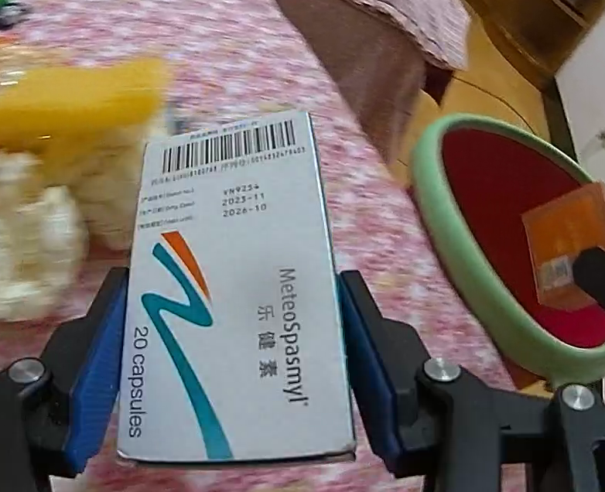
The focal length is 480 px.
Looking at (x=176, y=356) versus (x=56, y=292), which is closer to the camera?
(x=176, y=356)

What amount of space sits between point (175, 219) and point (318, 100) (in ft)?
0.760

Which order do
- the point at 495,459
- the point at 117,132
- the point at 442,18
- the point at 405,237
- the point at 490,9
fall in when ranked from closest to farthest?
the point at 495,459 → the point at 117,132 → the point at 405,237 → the point at 442,18 → the point at 490,9

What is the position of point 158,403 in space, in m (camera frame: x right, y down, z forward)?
(-0.029, 0.034, 0.094)

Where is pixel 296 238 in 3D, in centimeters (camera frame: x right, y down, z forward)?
(-0.1, -0.2, 11.1)

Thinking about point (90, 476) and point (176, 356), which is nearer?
point (176, 356)

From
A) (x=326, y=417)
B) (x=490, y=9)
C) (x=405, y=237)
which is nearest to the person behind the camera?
(x=326, y=417)

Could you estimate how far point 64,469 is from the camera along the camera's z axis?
6.6 centimetres

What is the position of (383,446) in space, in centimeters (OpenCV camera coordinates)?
(1.5, 3.6, 8.0)

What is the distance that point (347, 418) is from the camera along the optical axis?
88 mm

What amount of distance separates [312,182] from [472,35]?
253.9 cm

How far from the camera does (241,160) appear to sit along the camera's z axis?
0.125 meters

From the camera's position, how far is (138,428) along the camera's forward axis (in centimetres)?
9.2

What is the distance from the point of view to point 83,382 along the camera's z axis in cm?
7.8

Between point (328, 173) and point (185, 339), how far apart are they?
20.5cm

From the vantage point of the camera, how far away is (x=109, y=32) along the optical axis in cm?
28.1

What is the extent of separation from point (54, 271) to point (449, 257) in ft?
0.729

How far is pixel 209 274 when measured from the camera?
0.359 feet

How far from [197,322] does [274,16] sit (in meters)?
0.346

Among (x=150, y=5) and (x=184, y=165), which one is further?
(x=150, y=5)

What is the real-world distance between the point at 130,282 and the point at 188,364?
2.7 cm

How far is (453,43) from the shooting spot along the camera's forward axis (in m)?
0.770

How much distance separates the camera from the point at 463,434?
0.229ft
